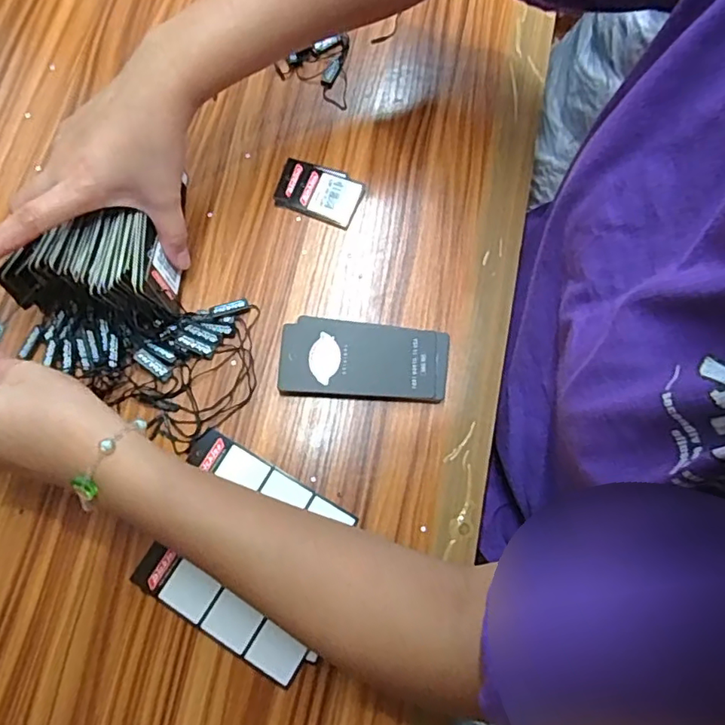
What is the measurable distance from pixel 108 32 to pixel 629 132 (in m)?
0.435

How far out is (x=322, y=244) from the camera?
420mm

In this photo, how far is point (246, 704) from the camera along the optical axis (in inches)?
13.15

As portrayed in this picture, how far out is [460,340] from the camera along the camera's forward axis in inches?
15.75

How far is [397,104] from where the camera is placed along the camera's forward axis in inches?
18.03

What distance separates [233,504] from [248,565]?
3.2 centimetres

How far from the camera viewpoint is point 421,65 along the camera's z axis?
1.527 ft

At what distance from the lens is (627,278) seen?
0.287 metres

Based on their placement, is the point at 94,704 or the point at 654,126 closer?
the point at 654,126

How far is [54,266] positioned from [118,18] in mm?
267

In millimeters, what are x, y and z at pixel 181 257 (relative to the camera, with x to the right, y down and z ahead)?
(-127, -74, 387)

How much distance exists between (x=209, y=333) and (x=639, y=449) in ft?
0.919

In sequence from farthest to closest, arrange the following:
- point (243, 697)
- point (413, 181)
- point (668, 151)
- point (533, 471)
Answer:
point (413, 181) > point (533, 471) > point (243, 697) > point (668, 151)

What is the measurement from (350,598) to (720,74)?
0.285 m

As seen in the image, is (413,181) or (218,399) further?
(413,181)

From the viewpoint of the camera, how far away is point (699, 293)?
0.218 m

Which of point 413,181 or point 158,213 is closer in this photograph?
point 158,213

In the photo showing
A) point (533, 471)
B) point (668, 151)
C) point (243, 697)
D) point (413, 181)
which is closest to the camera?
point (668, 151)

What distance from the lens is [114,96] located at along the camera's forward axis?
0.330 metres

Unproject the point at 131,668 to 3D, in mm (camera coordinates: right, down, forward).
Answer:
(-143, 189, 341)

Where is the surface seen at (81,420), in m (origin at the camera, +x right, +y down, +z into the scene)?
(-0.147, 0.030, 0.288)

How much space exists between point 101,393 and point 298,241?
17.8 cm

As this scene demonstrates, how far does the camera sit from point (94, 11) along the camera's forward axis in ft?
1.570
